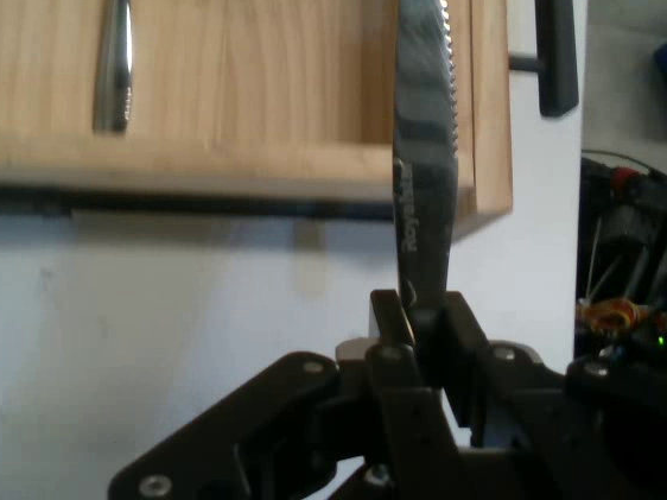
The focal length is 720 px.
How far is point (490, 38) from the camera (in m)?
0.341
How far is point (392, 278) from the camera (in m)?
0.411
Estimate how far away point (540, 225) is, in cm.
43.2
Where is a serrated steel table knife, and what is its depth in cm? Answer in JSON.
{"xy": [425, 170], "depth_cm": 17.0}
